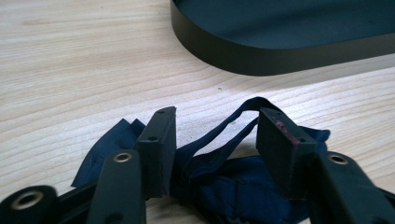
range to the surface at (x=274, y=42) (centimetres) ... 18.9
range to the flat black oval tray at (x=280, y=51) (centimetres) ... 14.4
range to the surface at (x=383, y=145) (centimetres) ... 14.2
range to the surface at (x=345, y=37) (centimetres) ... 19.9
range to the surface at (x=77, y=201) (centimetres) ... 6.1
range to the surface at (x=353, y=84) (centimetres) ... 16.9
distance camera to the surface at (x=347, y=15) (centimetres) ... 21.8
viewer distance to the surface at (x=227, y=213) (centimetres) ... 8.7
